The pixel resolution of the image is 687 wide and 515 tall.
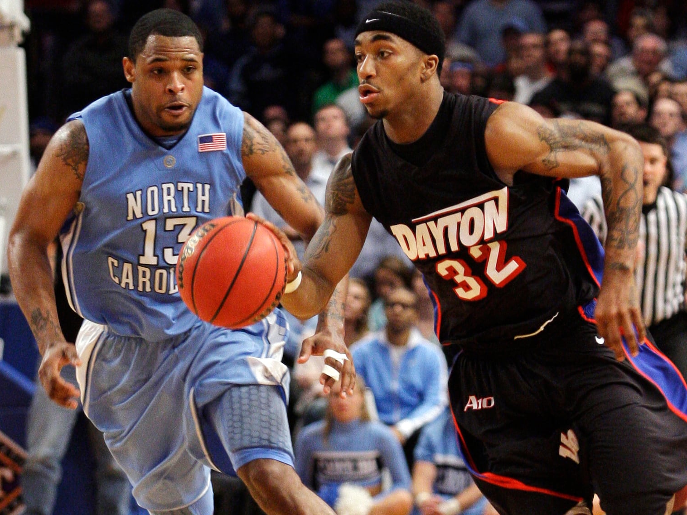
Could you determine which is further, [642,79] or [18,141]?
[642,79]

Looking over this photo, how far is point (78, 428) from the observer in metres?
12.8

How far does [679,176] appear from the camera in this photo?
1681 centimetres

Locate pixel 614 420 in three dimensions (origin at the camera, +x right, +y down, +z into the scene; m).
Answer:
(0.89, 0.54, 6.93)

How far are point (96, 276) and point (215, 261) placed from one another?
1.36 metres

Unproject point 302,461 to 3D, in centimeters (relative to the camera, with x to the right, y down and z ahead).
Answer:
(-25, 124, 1277)

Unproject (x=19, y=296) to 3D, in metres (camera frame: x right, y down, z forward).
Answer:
(-1.19, 0.14, 7.68)

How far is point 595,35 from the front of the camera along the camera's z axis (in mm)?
19310

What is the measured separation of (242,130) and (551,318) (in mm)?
1545

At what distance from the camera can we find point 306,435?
12805mm

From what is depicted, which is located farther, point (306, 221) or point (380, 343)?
point (380, 343)

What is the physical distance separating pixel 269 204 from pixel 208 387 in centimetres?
95

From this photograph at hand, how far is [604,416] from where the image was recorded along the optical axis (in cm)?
698

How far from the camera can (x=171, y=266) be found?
7.88 meters

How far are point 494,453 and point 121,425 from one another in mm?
1543

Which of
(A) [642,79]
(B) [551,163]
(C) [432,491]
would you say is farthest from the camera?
(A) [642,79]

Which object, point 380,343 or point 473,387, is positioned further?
point 380,343

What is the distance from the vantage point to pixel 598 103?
58.2 feet

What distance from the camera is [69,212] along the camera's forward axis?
7829 mm

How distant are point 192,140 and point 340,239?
0.76m

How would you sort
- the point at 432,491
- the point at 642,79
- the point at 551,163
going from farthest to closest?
the point at 642,79 > the point at 432,491 > the point at 551,163

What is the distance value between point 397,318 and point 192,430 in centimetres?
588

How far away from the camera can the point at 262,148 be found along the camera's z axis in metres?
8.06
